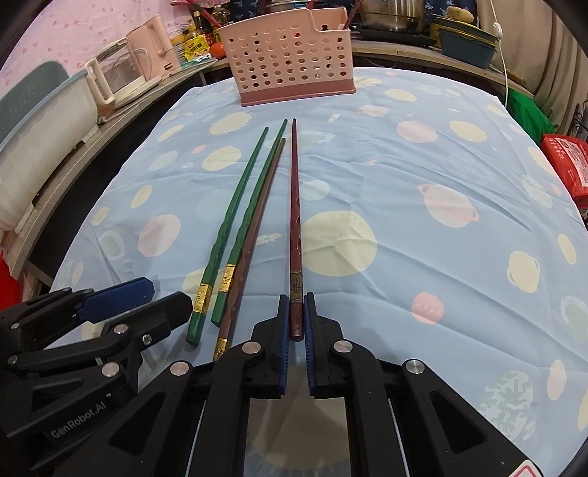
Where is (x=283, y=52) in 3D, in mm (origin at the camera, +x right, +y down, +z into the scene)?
(-16, -263, 250)

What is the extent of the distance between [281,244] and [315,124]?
164mm

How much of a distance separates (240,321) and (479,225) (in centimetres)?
17.9

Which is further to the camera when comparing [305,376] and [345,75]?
[345,75]

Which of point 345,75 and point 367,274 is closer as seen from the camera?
point 367,274

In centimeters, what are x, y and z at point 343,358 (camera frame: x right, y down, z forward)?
(1.7, 4.2, 7.2)

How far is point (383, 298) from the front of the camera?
0.393 feet

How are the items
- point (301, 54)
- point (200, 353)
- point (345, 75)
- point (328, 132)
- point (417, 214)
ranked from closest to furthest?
point (200, 353) → point (417, 214) → point (328, 132) → point (301, 54) → point (345, 75)

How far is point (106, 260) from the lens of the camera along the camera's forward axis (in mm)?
181

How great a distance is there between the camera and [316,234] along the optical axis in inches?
6.05

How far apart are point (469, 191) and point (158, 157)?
14.81 inches

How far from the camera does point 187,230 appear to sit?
0.591 ft

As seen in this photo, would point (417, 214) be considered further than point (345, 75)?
No

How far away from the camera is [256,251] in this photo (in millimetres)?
154

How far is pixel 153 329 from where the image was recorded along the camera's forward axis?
0.086 m

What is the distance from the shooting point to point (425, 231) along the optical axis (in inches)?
5.48

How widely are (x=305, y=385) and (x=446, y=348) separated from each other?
0.078 meters

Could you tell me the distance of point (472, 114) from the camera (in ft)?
0.754

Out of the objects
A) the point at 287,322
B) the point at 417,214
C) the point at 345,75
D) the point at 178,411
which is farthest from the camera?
the point at 345,75

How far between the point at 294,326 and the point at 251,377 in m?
0.049

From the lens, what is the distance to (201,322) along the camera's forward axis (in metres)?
0.129

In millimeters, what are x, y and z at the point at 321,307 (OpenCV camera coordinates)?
(15, 38, 124)

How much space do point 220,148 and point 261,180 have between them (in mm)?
98
